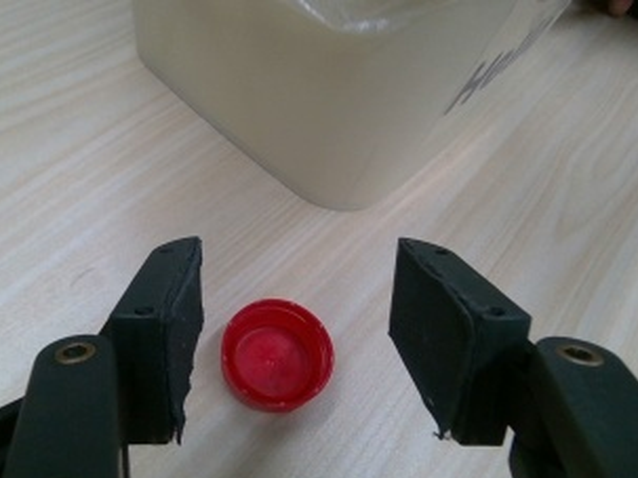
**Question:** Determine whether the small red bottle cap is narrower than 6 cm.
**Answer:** Yes.

